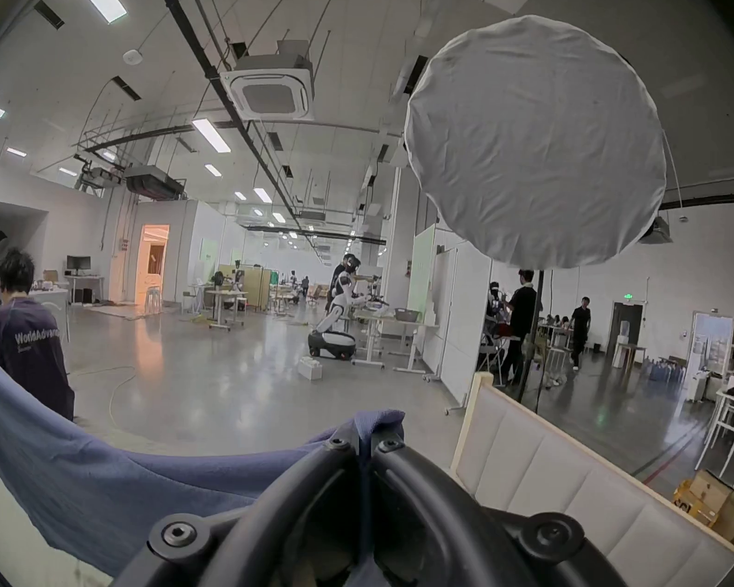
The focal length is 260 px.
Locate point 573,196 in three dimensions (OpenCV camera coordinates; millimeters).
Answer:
(599, -297, 583)

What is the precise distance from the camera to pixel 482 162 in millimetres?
692

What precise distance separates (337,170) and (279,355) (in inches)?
211.09

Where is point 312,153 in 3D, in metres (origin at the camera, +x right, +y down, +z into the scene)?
(-1.431, -3.729, 6.287)

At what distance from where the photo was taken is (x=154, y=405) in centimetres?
162.1

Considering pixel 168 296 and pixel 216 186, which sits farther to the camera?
pixel 216 186

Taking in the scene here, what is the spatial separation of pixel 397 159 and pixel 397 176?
150.0 centimetres

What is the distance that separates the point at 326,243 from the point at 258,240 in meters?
1.90

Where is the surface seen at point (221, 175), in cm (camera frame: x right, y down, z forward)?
(-406.1, -341.5, 627.3)

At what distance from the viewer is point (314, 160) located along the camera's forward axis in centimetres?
651.1

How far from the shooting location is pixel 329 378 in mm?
3019

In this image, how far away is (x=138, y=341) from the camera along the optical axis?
301.7cm

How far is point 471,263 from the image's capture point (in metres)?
2.71

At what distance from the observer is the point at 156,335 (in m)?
3.46

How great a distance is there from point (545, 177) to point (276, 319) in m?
6.32

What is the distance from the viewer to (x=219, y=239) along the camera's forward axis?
6712 millimetres

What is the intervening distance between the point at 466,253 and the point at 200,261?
6391mm

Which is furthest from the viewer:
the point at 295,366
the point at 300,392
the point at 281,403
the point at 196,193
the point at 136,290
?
the point at 196,193

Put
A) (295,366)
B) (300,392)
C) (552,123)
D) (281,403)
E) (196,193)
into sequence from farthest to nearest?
(196,193), (295,366), (300,392), (281,403), (552,123)

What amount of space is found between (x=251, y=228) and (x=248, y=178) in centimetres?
149.6

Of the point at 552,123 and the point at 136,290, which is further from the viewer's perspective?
the point at 136,290

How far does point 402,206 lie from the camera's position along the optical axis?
5.76 metres
